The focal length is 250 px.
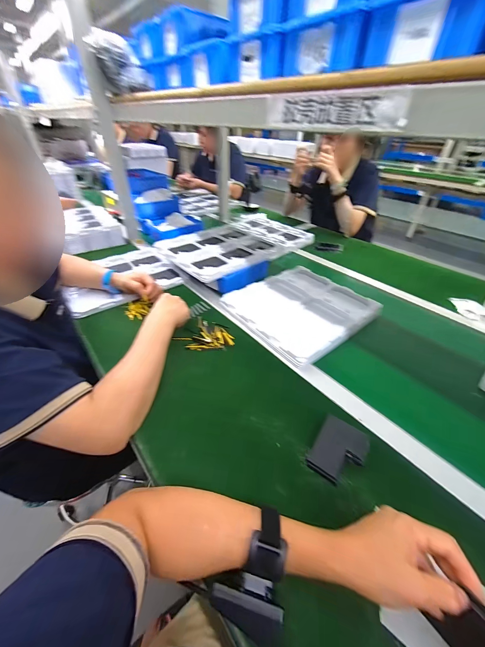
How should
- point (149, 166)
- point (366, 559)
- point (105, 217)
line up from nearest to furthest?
1. point (366, 559)
2. point (105, 217)
3. point (149, 166)

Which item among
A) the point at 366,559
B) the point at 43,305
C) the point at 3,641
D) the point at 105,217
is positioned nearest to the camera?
the point at 3,641

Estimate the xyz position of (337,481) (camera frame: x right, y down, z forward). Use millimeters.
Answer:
(130, 216, 341)

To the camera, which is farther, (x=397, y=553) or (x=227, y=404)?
(x=227, y=404)

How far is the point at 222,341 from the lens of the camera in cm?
55.0

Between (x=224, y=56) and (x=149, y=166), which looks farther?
(x=149, y=166)

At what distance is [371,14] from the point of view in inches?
11.24

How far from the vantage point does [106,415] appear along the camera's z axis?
1.115 feet

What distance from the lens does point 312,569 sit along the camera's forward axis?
0.761 feet

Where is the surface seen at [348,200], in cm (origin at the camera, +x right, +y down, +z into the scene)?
(42.7, -49.3, 100.5)

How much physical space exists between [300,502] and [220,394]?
198 mm

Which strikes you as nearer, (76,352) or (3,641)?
(3,641)

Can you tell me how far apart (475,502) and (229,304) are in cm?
54.1

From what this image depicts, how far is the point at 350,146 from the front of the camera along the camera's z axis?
3.282ft

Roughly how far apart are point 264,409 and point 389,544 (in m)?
0.228

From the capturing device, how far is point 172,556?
23.6cm

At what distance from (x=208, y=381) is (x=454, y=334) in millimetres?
593

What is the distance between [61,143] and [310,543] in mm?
2653

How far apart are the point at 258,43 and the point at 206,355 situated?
1.736 ft

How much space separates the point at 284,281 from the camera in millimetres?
720

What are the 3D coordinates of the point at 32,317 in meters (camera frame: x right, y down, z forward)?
(-0.351, -0.009, 0.417)

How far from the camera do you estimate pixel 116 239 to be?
3.050 ft

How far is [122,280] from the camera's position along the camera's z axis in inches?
24.10
